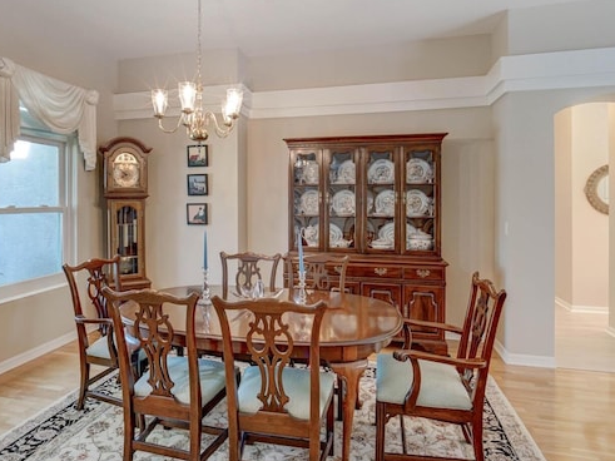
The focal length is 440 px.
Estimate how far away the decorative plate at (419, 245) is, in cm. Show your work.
Opposite edges: (406, 244), (433, 244)
Physical size ≈ 25.9 cm
Size in the image = 433 - 406 = 27 px
Depth = focal length * physical size / size in the image = 440 * 25.9 / 27 = 422.1 cm
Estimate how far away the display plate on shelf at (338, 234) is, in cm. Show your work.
Opposite edges: (331, 222), (331, 248)
Physical size ≈ 26.0 cm
Size in the image = 248 - 222 = 26 px
Depth = focal length * physical size / size in the image = 440 * 26.0 / 26 = 440.0 cm
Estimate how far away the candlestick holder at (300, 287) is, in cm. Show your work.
Opposite edges: (300, 271), (300, 304)
Physical size ≈ 20.9 cm
Size in the image = 304 - 271 = 33 px
Depth = focal length * physical size / size in the image = 440 * 20.9 / 33 = 278.7 cm
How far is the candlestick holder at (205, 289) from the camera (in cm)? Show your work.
Opposite edges: (207, 268), (203, 305)
Physical size ≈ 23.2 cm
Size in the image = sqrt((207 - 203)^2 + (305 - 268)^2) = 37 px
Depth = focal length * physical size / size in the image = 440 * 23.2 / 37 = 275.9 cm
